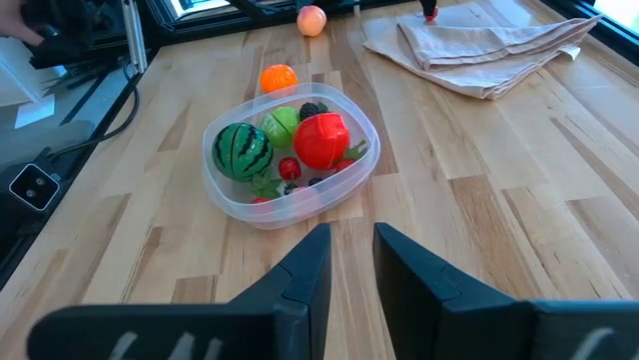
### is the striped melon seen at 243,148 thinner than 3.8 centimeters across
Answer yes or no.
no

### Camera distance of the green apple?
32.8 centimeters

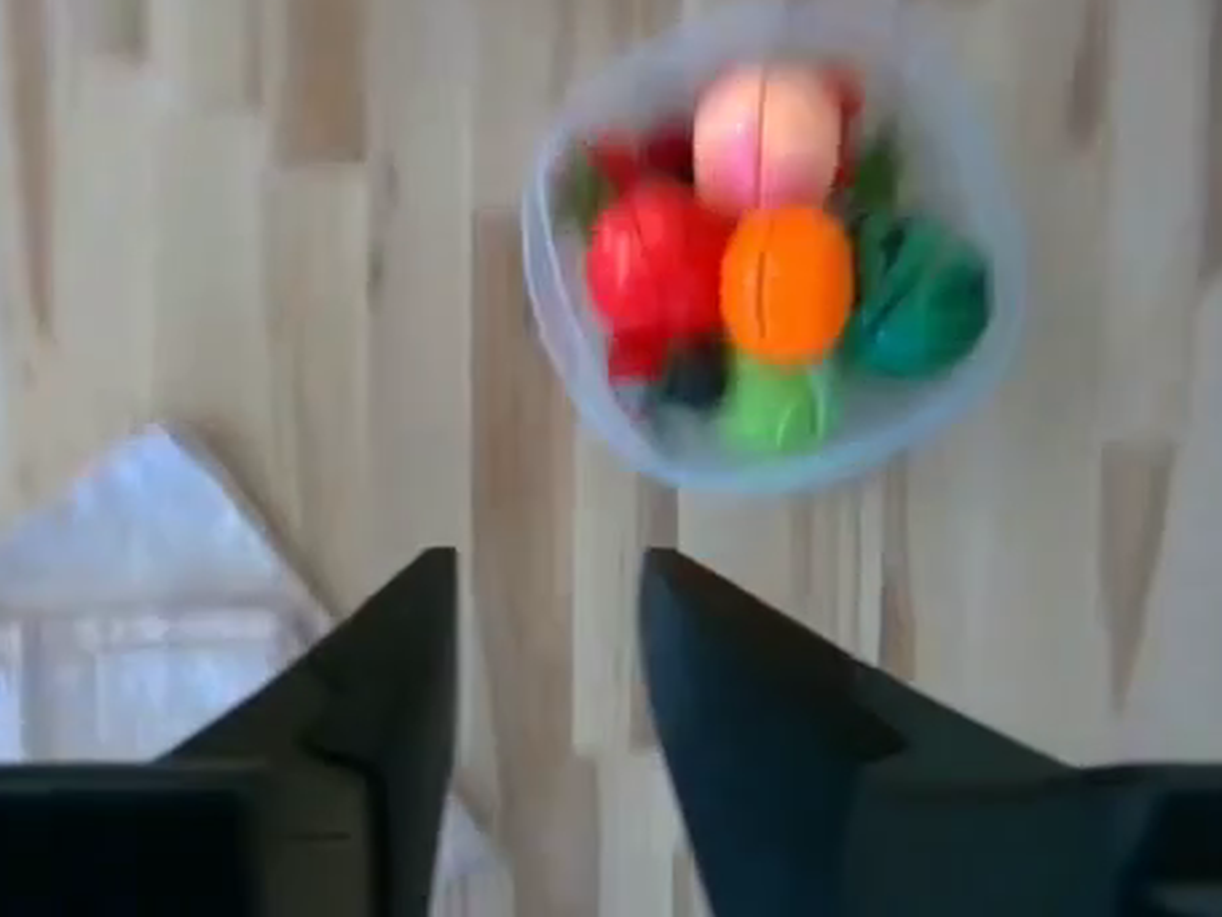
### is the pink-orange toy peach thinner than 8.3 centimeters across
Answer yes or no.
yes

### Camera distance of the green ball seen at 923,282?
30.1 centimeters

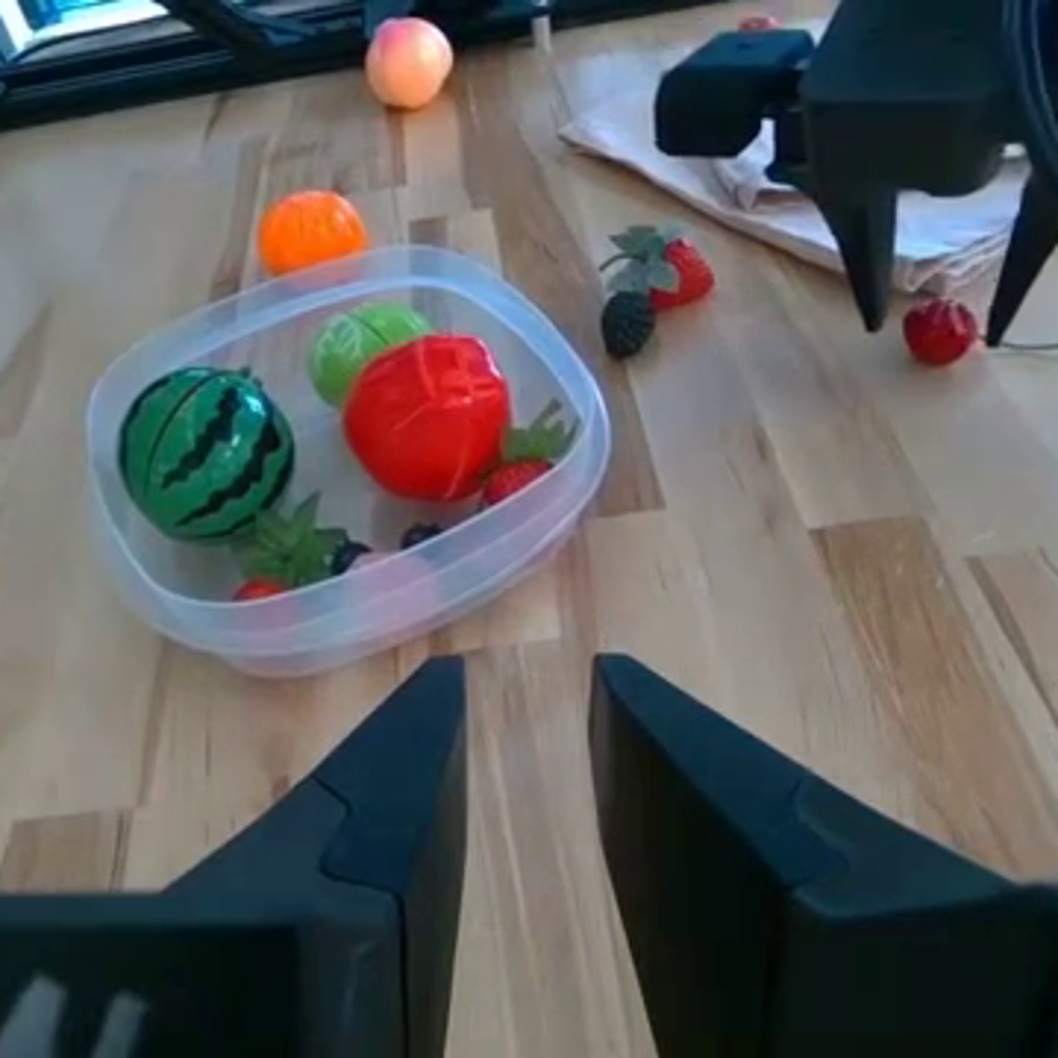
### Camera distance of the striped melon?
30.3 centimeters

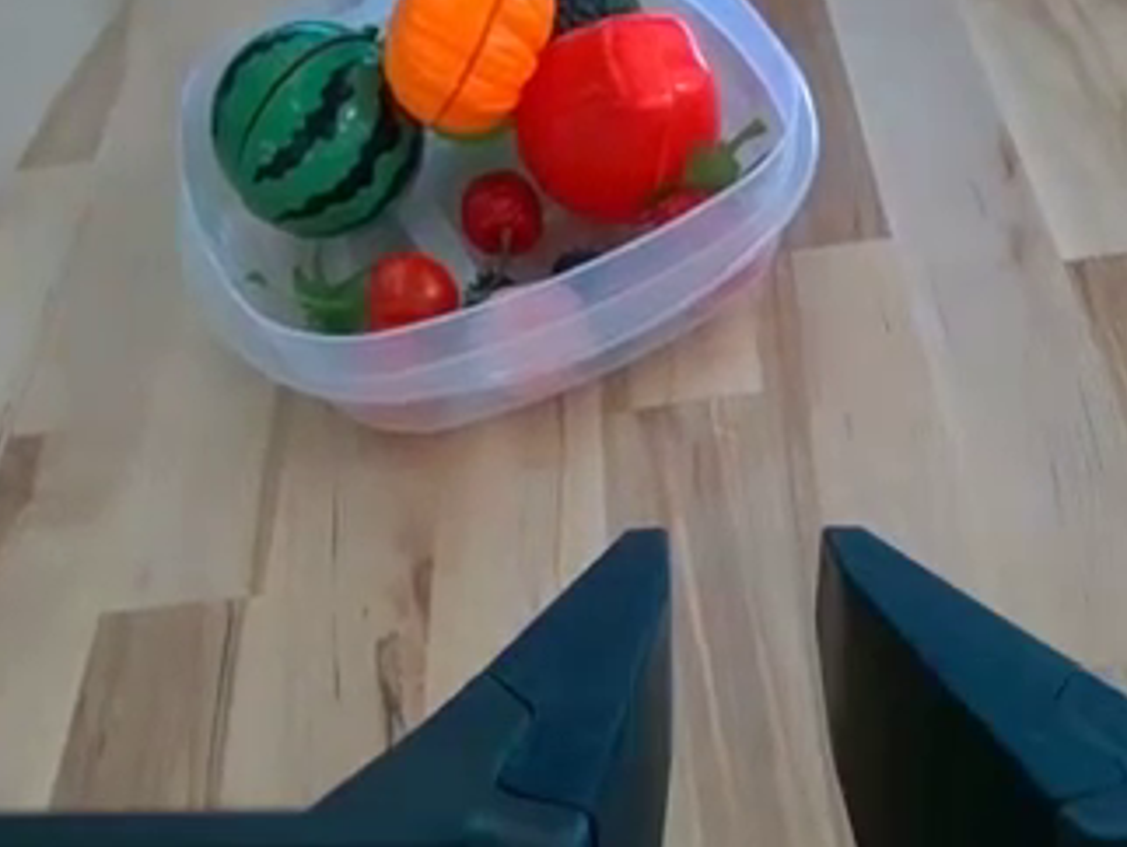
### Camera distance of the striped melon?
30.0 centimeters

